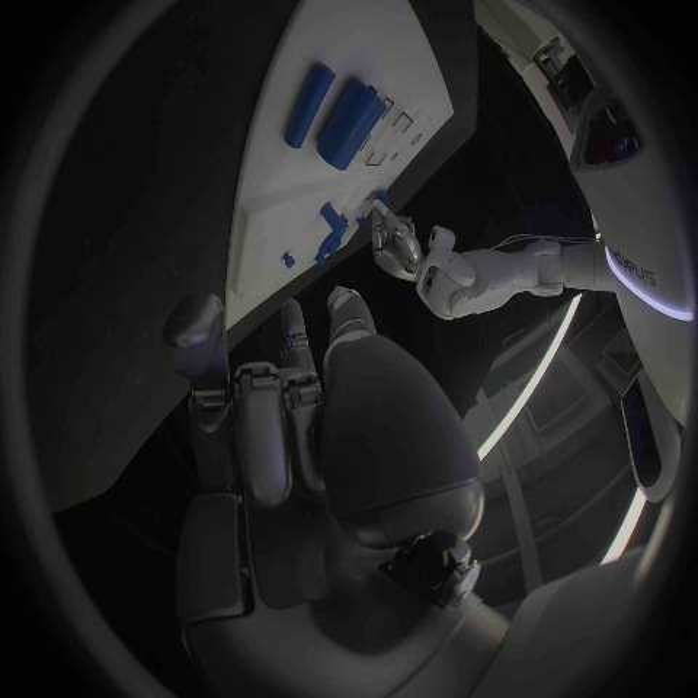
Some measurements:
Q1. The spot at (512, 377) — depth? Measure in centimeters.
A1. approximately 215.9cm

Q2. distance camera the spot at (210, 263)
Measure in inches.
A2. approximately 6.4in

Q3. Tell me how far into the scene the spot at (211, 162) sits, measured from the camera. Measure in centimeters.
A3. approximately 8.8cm

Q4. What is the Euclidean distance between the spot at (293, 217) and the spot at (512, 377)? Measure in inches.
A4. approximately 124.8in

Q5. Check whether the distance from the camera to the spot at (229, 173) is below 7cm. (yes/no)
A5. no

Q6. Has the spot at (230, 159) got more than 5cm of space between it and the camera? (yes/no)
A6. yes

